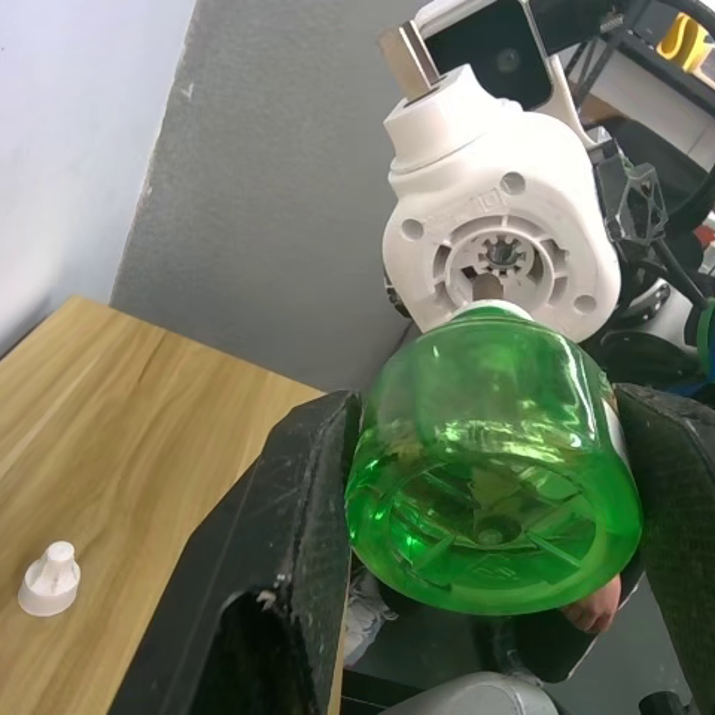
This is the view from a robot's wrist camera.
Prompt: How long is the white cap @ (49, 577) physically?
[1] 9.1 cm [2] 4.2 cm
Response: 2

